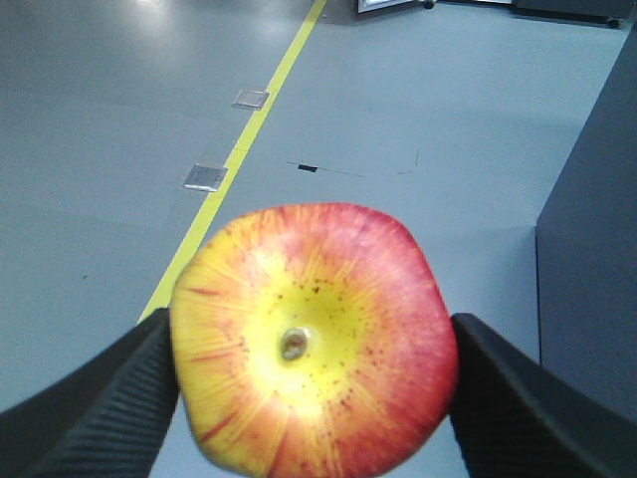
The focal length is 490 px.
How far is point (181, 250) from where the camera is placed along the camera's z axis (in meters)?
1.433

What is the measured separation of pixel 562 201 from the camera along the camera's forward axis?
1242mm

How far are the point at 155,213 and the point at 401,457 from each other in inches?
59.78

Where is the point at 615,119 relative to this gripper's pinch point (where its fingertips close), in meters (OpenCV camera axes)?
(0.599, -0.242, 0.873)

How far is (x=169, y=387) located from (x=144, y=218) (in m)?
1.487

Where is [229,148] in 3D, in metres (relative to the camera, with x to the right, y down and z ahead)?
(-0.306, -0.265, 1.723)

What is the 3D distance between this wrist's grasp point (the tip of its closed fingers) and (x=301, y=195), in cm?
144.8

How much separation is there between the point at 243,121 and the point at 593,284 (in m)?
1.279

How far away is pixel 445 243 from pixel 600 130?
0.502 metres

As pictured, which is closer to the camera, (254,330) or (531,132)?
(254,330)

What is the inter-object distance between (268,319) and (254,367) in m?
0.010

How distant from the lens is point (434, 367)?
0.103 metres

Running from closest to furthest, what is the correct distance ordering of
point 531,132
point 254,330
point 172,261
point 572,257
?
point 254,330 < point 572,257 < point 172,261 < point 531,132

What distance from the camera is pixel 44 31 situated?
7.574 ft

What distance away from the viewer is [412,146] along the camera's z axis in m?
1.703

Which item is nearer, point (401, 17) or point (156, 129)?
point (156, 129)

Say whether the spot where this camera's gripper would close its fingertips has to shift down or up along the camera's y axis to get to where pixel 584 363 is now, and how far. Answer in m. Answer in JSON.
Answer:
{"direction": "down", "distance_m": 0.235}

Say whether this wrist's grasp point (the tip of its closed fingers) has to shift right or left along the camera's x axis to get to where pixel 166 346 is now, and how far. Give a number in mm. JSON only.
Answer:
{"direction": "left", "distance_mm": 34}

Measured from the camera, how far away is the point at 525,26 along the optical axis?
2208 mm

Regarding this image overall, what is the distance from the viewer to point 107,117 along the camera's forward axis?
186.1cm

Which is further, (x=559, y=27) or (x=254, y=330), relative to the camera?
(x=559, y=27)

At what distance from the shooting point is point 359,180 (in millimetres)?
1602

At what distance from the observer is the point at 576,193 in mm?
1144

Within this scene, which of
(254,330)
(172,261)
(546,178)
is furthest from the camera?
(546,178)

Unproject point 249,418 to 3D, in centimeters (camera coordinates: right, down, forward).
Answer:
(-1.3, 3.9, 9.8)

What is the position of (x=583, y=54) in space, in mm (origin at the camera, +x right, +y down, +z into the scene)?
(1103, -706, 2047)

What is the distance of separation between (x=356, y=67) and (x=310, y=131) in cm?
45.2
